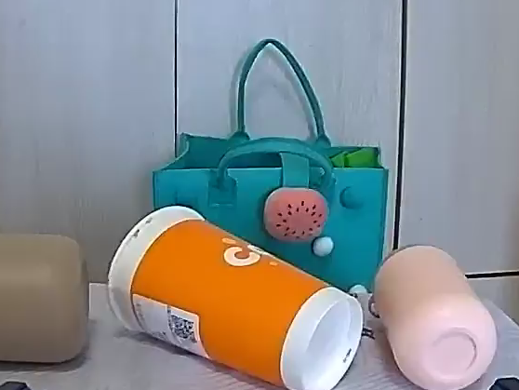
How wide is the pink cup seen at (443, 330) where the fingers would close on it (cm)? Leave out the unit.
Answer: 5.6
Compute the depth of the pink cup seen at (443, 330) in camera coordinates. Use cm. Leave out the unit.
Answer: 35.8
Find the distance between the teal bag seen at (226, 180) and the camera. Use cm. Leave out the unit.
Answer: 84.1
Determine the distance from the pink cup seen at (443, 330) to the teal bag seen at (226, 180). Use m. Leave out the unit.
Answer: 0.515
